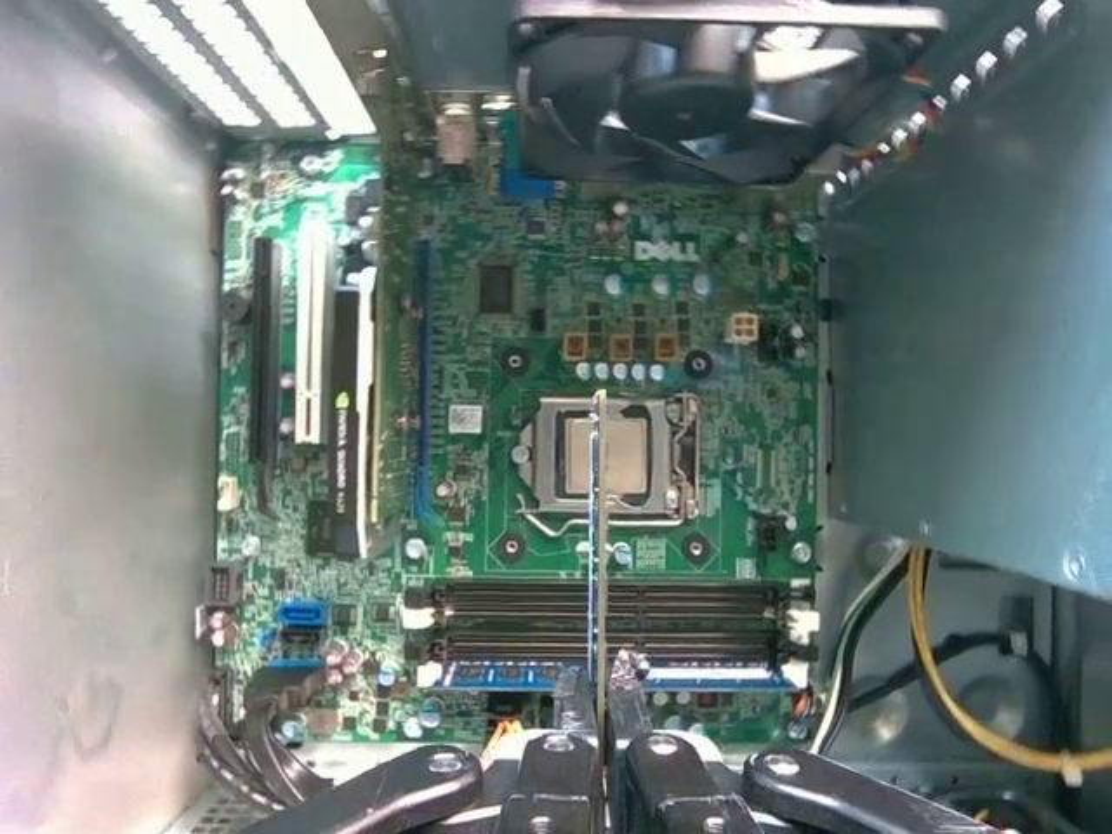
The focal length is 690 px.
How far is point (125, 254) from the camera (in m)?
0.223
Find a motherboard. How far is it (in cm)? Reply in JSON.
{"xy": [430, 311], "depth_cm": 27.7}
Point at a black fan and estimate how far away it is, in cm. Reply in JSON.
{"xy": [635, 91], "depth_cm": 17.7}
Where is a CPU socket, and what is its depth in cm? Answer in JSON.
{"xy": [650, 433], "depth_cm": 27.6}
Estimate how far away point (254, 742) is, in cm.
22.3
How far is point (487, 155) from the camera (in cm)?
26.8
